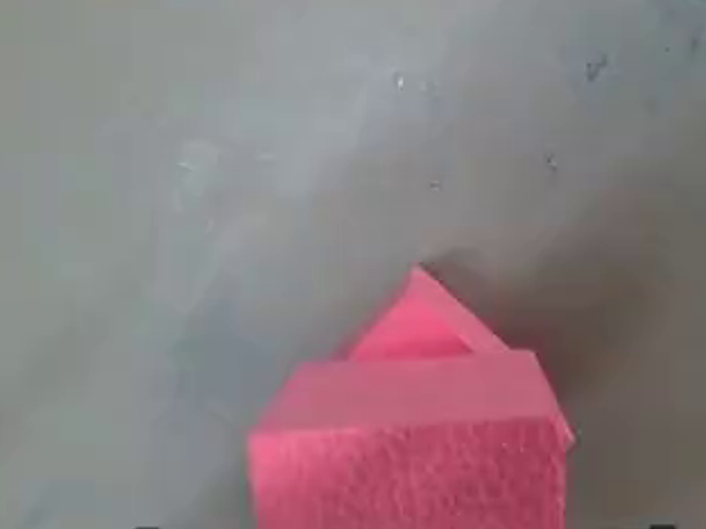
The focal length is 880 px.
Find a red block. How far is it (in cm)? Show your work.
Pixel: (408, 464)
Edges: (256, 507), (565, 479)
Size in the image = √((565 − 256)² + (507 − 479)²) = 310 px
Real size ≈ 5.9 cm
Distance from the camera = focal length × real size / size in the image = 880 × 5.9 / 310 = 16.7 cm
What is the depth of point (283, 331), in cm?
28.3
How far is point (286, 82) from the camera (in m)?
0.275
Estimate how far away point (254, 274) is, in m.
0.281
